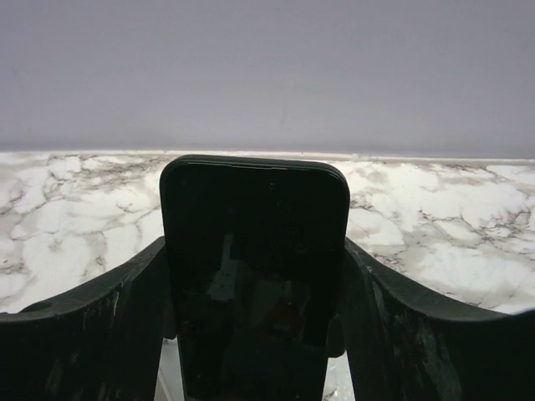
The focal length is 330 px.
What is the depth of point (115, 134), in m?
0.45
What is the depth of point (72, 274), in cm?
37.0
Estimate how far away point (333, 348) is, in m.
0.14
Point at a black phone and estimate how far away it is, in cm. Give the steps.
Location: (255, 225)
Edges: (170, 278), (340, 278)
Size in the image = 340 - 170 = 170 px
Physical size ≈ 6.8 cm
Distance = focal length * physical size / size in the image = 330 * 6.8 / 170 = 13.2 cm
